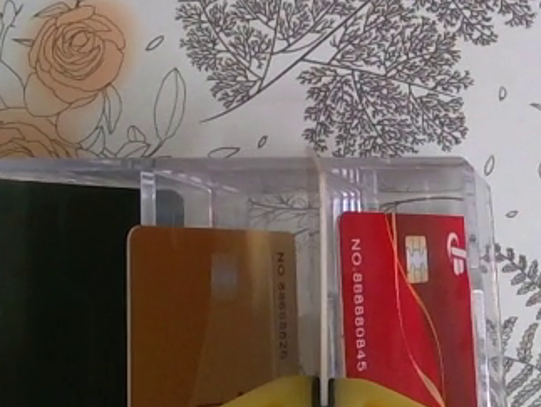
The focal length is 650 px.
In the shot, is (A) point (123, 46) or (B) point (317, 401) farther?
(A) point (123, 46)

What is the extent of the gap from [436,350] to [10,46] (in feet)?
0.47

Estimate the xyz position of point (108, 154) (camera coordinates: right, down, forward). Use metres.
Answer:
(-0.045, -0.014, 0.185)

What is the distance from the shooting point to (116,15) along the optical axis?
0.618ft

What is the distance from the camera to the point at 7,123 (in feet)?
0.61

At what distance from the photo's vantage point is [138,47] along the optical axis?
0.19 m

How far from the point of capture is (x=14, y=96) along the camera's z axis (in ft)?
0.61

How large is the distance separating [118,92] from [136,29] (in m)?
0.02

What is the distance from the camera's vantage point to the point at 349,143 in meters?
0.18

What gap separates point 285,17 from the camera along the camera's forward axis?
0.614 feet

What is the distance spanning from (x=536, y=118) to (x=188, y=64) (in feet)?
0.33

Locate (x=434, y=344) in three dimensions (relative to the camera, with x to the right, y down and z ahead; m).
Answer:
(0.033, 0.028, 0.129)

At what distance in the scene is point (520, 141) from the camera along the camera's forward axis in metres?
0.18

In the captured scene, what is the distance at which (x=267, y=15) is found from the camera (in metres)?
0.19

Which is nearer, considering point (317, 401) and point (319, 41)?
point (317, 401)

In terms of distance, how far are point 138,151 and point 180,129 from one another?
0.01 meters

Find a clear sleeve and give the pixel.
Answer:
(228, 175)
